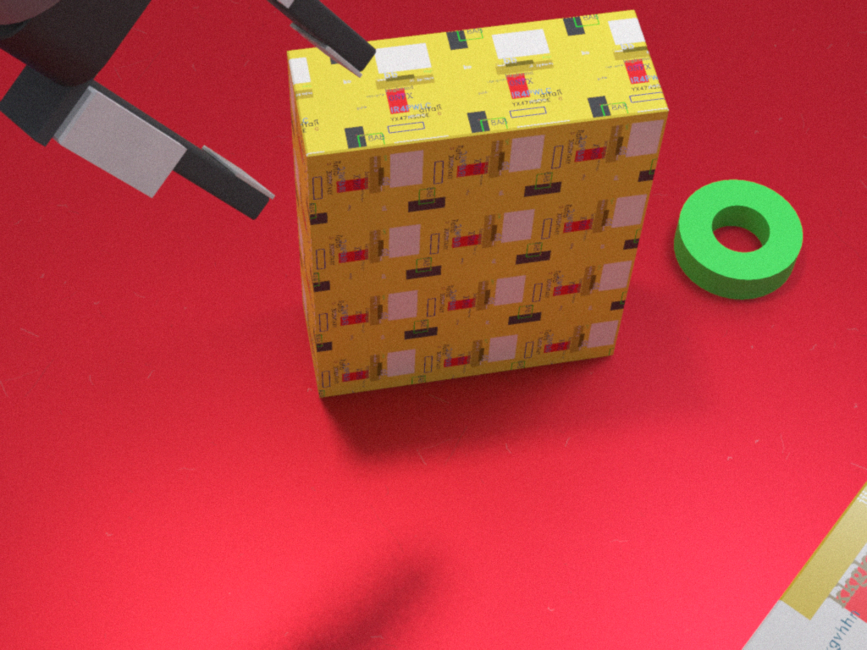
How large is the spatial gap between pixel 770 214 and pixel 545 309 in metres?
0.162

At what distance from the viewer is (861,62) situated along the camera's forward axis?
1008 mm

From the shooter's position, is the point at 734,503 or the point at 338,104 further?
the point at 734,503

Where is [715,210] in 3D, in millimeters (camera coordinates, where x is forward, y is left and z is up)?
(920, -155, 63)

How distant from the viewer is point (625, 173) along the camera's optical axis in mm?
754

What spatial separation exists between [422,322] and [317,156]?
0.148 meters

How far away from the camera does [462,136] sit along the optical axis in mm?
710

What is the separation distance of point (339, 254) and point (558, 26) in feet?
0.466

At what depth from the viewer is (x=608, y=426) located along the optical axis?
865 mm

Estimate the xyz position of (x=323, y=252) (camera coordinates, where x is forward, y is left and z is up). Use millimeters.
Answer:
(761, 50, 33)

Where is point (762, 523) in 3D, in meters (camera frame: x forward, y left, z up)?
(0.838, -0.165, -0.099)

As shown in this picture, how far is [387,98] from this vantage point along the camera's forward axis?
2.360 feet

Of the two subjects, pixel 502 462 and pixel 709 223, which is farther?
pixel 709 223

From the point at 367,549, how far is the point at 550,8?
1.243 ft

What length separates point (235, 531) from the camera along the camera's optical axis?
82.6cm

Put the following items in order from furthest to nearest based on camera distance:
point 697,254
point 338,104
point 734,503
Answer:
point 697,254, point 734,503, point 338,104

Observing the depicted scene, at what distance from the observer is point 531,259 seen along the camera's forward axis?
0.798m

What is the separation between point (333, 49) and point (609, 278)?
271mm

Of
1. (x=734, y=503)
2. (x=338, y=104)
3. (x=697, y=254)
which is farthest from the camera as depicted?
(x=697, y=254)

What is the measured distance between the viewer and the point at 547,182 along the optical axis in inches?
29.46

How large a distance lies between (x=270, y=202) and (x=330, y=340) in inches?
5.58

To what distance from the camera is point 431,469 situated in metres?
0.848
